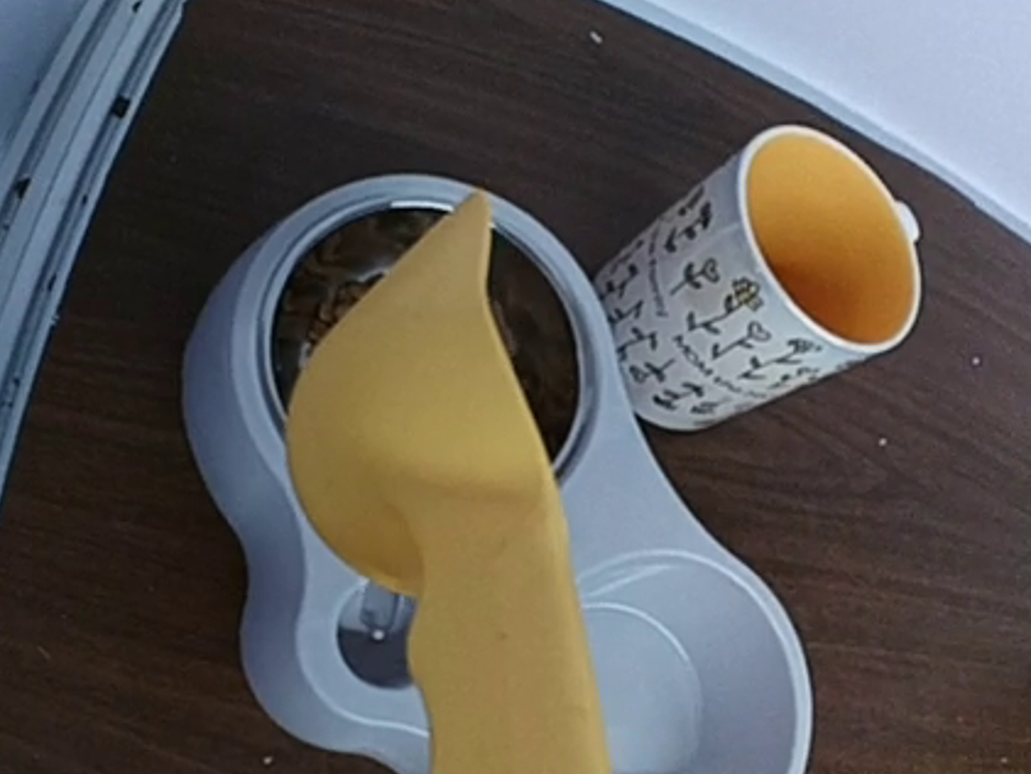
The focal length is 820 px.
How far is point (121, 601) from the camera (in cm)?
26.1
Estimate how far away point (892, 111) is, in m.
0.49
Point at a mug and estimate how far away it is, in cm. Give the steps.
Position in the image: (743, 309)
Edges: (714, 172), (804, 383)
Apparent size = √((804 - 714)² + (383 - 172)²) = 229 px
Physical size ≈ 8.1 cm
Depth = focal length × physical size / apparent size = 820 × 8.1 / 229 = 29.0 cm
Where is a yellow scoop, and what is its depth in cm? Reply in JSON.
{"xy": [422, 476], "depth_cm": 12.5}
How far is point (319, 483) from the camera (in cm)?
14.6
